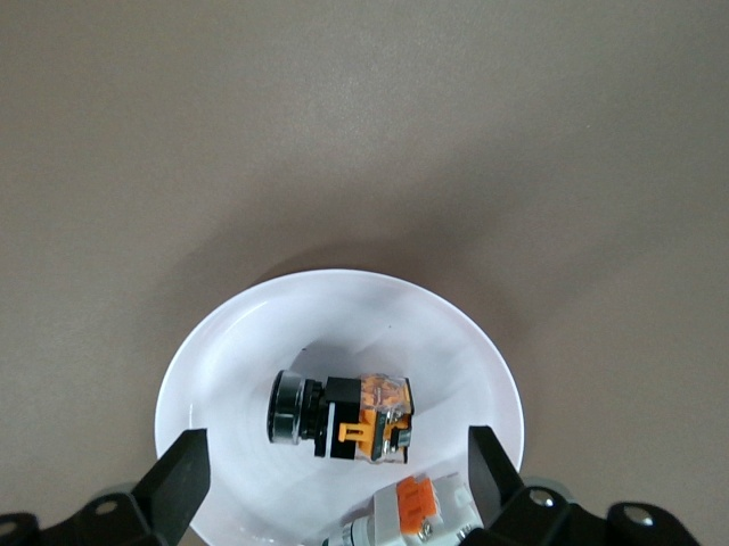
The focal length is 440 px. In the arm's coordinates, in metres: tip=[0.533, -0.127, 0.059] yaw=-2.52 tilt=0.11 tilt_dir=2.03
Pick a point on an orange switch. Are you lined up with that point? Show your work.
Orange switch: pixel (341, 414)
Where the gripper would land: (347, 357)
Error right in the image ~ -0.002 m
Error up in the image ~ -0.013 m
Image right, in the arm's axes = (cos(yaw), sin(yaw)) = (cos(-2.52), sin(-2.52)) = (-0.813, -0.582)
Image up, in the arm's axes = (-sin(yaw), cos(yaw)) = (0.582, -0.813)
Move = error right * image right + error up * image up = -0.002 * (-0.813, -0.582) + (-0.013) * (0.582, -0.813) = (-0.006, 0.012) m
Goal = tip + move = (0.533, -0.127) + (-0.006, 0.012) = (0.527, -0.115) m
Length of the move = sqrt((-0.006)**2 + 0.012**2) = 0.013 m
Lined up (within 0.02 m)? 0.013 < 0.02, so yes
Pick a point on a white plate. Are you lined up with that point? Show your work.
White plate: pixel (341, 323)
Where the gripper would land: (347, 357)
Error right in the image ~ -0.003 m
Error up in the image ~ 0.020 m
Image right, in the arm's axes = (cos(yaw), sin(yaw)) = (cos(-2.52), sin(-2.52)) = (-0.813, -0.582)
Image up, in the arm's axes = (-sin(yaw), cos(yaw)) = (0.582, -0.813)
Move = error right * image right + error up * image up = -0.003 * (-0.813, -0.582) + 0.020 * (0.582, -0.813) = (0.014, -0.015) m
Goal = tip + move = (0.533, -0.127) + (0.014, -0.015) = (0.547, -0.142) m
Length of the move = sqrt(0.014**2 + (-0.015)**2) = 0.021 m
Lined up (within 0.02 m)? 0.021 >= 0.02, so no
